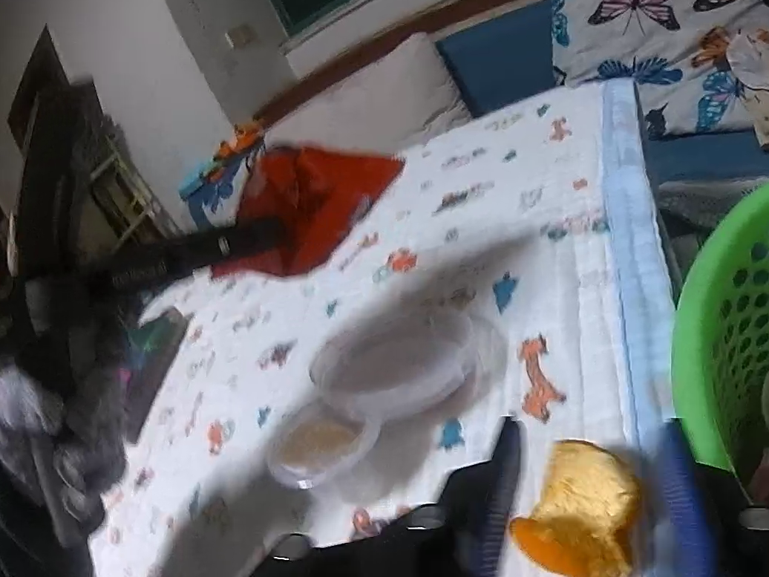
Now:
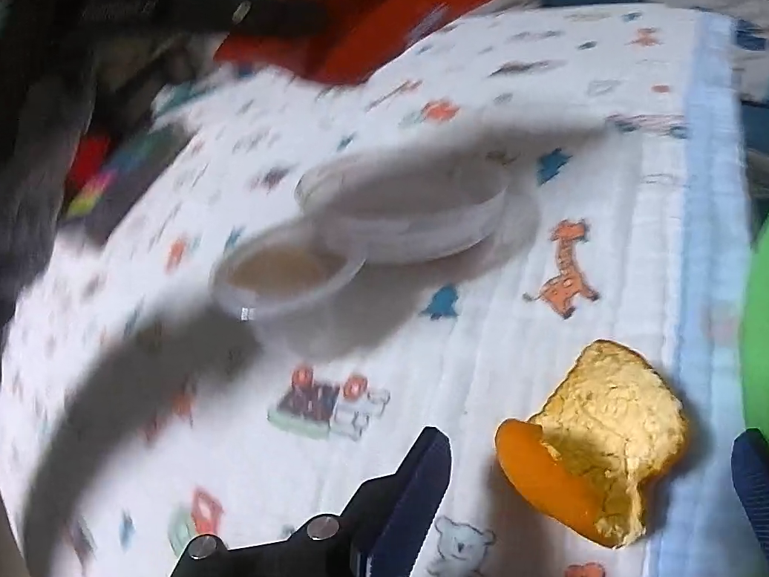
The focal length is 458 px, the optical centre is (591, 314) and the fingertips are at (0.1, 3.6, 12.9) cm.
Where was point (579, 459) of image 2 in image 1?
[571, 529]
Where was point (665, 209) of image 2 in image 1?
[603, 305]
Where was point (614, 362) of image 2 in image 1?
[579, 453]
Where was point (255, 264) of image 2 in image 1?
[298, 443]
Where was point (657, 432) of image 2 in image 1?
[621, 494]
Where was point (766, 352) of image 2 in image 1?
[696, 404]
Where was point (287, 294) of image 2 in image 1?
[331, 461]
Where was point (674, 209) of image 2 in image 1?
[609, 303]
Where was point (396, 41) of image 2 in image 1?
[344, 227]
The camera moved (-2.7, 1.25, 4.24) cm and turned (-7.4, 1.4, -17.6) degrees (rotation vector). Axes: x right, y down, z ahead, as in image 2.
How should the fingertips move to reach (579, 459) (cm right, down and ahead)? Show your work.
Same point in image 1: (571, 529)
Lens distortion: too large to triangulate
Estimated depth ≈ 11.4 cm
Right of the camera = (x - centre x) * depth / focal length = (579 - 591) * 11.4 / 458 = -0.3 cm
Down from the camera = (y - centre y) * depth / focal length = (459 - 314) * 11.4 / 458 = 3.6 cm
Offset = (right, down, depth) - fingertips = (-0.3, 3.6, 11.4) - (0.1, 3.6, 12.9) = (-0.4, 0.0, -1.5) cm
Between the fingers? yes
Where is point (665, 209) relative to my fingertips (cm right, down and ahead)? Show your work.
Same point in image 1: (603, 305)
Lens distortion: small
Corrected for the turn = (603, 305) rotated by (7.4, -1.4, 17.6) degrees = (603, 249)
Parallax in x = 603 - 665 = -62 px
Pixels from centre = 603 - 591 = 12 px
Depth = (focal length * move right - pixels from centre * move ahead) / parallax = (458 * (-2.7) - 12 * 4.24) / (-62) = (-1236.6 - 50.88) / (-62) = -1287.48 / (-62) = 20.8 cm
Right of the camera ≈ 3.5 cm
Down from the camera ≈ -4.9 cm
Offset = (right, down, depth) - fingertips = (3.5, -4.9, 20.8) - (0.1, 3.6, 12.9) = (3.4, -8.5, 7.9) cm
Between the fingers? no
